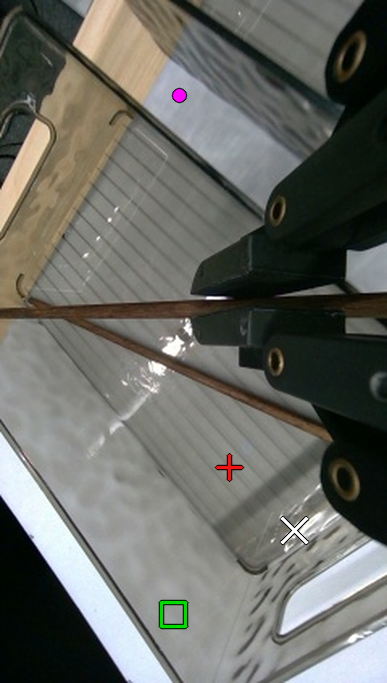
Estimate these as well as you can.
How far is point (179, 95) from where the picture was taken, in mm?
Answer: 196
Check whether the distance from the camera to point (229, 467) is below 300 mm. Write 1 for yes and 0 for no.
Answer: 1
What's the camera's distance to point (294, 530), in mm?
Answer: 192
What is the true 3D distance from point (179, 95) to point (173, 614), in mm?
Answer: 265
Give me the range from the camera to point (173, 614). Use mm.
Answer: 157
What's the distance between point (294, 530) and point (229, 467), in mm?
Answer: 48
